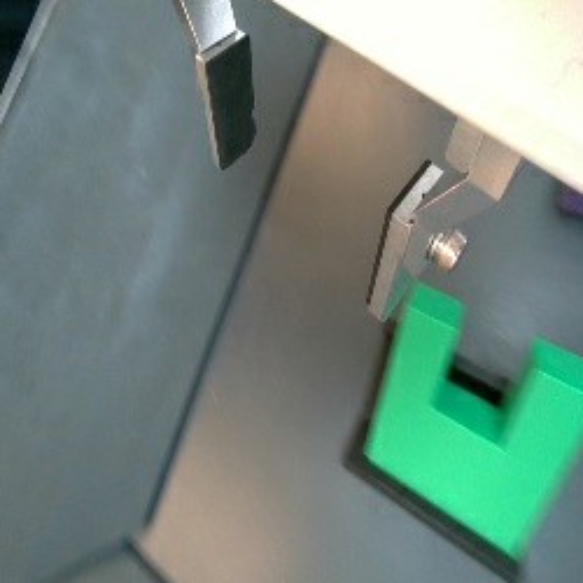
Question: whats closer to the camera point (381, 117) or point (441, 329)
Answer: point (441, 329)

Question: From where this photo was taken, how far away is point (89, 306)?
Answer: approx. 11.9 inches

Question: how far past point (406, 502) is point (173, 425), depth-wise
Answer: approx. 3.4 inches

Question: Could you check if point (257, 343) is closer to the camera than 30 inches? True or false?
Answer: true

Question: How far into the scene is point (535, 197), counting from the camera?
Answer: approx. 11.7 inches

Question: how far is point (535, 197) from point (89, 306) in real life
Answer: approx. 14.7 inches

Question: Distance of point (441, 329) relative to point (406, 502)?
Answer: approx. 3.9 inches

